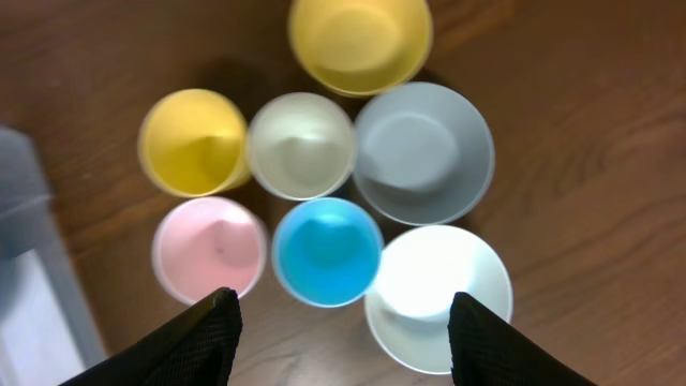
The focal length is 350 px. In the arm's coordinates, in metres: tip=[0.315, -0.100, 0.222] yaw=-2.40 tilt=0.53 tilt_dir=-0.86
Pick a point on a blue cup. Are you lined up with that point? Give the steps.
Blue cup: at (327, 246)
Where the gripper would land: (335, 254)
Error right in the picture: about -0.008 m
Error up in the picture: about 0.007 m
Picture right, in the arm's axes = (cos(yaw), sin(yaw)) = (cos(-2.40), sin(-2.40)) = (-0.737, -0.675)
Picture up, in the arm's axes = (-sin(yaw), cos(yaw)) = (0.675, -0.737)
Move = error right * picture right + error up * picture up = -0.008 * (-0.737, -0.675) + 0.007 * (0.675, -0.737) = (0.011, 0.000) m
New position = tip + move = (0.315, -0.100) + (0.011, 0.000) = (0.326, -0.100) m
Distance to move = sqrt(0.011^2 + 0.000^2) = 0.011 m
Lined up (within 0.02 m)? 0.011 < 0.02, so yes
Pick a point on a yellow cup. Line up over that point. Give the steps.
Yellow cup: at (360, 39)
Where the gripper would land: (335, 254)
Error right in the picture: about 0.022 m
Error up in the picture: about 0.209 m
Picture right, in the arm's axes = (cos(yaw), sin(yaw)) = (cos(-2.40), sin(-2.40)) = (-0.737, -0.675)
Picture up, in the arm's axes = (-sin(yaw), cos(yaw)) = (0.675, -0.737)
Move = error right * picture right + error up * picture up = 0.022 * (-0.737, -0.675) + 0.209 * (0.675, -0.737) = (0.125, -0.169) m
New position = tip + move = (0.315, -0.100) + (0.125, -0.169) = (0.440, -0.269) m
Distance to move = sqrt(0.125^2 + (-0.169)^2) = 0.210 m
Already lined up (within 0.02 m)? 0.210 >= 0.02, so no
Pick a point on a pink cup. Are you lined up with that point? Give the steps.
Pink cup: at (210, 235)
Where the gripper would land: (335, 254)
Error right in the picture: about -0.116 m
Error up in the picture: about 0.017 m
Picture right, in the arm's axes = (cos(yaw), sin(yaw)) = (cos(-2.40), sin(-2.40)) = (-0.737, -0.675)
Picture up, in the arm's axes = (-sin(yaw), cos(yaw)) = (0.675, -0.737)
Move = error right * picture right + error up * picture up = -0.116 * (-0.737, -0.675) + 0.017 * (0.675, -0.737) = (0.097, 0.066) m
New position = tip + move = (0.315, -0.100) + (0.097, 0.066) = (0.412, -0.034) m
Distance to move = sqrt(0.097^2 + 0.066^2) = 0.117 m
Lined up (within 0.02 m)? 0.117 >= 0.02, so no
